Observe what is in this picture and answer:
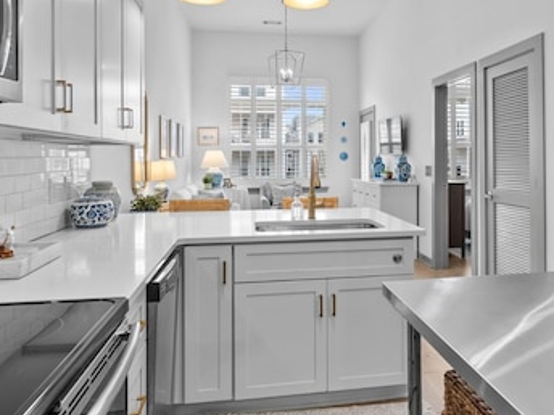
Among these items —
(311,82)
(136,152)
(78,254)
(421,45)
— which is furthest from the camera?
(311,82)

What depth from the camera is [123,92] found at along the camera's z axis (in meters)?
2.80

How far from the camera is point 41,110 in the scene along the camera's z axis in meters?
1.68

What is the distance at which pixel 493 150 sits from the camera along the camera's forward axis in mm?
4180

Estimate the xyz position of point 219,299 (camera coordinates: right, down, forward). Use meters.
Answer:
(-0.26, 0.43, 2.56)

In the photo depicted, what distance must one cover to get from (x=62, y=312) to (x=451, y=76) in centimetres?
456

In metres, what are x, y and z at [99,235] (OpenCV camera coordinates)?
(-0.86, 0.13, 2.67)

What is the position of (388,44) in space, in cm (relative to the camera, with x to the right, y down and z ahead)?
(165, -241, 727)

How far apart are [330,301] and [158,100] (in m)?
3.78

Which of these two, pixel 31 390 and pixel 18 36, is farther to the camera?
pixel 18 36

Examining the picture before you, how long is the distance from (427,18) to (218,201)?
324 cm

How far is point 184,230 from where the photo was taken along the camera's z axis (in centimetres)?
273

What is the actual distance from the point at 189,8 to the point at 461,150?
468cm

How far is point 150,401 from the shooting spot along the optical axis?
1923mm

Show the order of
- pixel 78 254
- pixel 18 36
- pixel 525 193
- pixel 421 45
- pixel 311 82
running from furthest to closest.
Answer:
pixel 311 82
pixel 421 45
pixel 525 193
pixel 78 254
pixel 18 36

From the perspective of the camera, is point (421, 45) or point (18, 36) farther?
point (421, 45)

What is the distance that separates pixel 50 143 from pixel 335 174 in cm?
725

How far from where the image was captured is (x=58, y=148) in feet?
9.33

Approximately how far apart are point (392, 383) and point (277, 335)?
25.7 inches

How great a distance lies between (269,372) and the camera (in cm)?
262

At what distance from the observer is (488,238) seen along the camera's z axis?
4.30 m

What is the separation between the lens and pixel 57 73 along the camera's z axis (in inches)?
72.0
